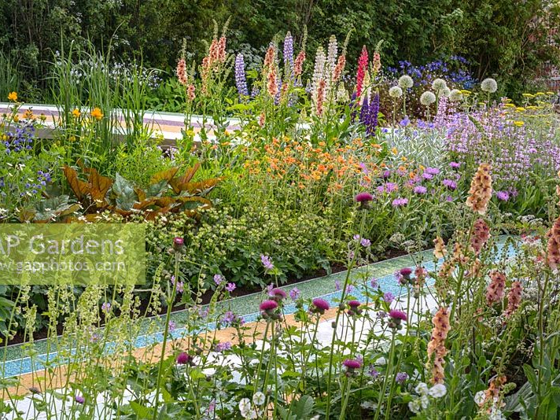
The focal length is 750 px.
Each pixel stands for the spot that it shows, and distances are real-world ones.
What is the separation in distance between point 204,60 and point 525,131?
10.3 feet

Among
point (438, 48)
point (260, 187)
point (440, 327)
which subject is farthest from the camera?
point (438, 48)

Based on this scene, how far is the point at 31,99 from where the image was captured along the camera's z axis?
9748 mm

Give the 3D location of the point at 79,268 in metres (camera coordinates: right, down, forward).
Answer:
(-1.12, 0.33, 4.17)

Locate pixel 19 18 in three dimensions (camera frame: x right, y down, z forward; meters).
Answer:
(-3.55, -2.61, 10.21)

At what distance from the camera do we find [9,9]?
10.1 meters

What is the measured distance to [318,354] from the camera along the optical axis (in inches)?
102

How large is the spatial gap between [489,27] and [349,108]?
8971 millimetres

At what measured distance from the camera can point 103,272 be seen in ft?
8.11

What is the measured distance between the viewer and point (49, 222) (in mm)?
4388

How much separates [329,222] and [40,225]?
2.03m

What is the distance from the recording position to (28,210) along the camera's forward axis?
445 centimetres

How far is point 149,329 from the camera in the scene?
7.45ft

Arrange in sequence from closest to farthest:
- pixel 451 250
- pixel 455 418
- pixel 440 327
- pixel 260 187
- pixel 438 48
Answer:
pixel 440 327 → pixel 455 418 → pixel 451 250 → pixel 260 187 → pixel 438 48

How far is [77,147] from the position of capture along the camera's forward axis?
5839 millimetres

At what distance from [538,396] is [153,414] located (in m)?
1.05

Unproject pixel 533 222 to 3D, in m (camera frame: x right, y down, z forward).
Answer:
(0.90, 0.04, 2.69)

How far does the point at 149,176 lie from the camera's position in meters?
5.52

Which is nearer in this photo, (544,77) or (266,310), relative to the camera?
(266,310)

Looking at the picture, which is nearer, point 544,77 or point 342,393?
point 342,393

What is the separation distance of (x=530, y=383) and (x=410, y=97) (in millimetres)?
9557

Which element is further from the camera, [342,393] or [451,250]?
[451,250]

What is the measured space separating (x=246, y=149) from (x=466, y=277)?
12.2ft
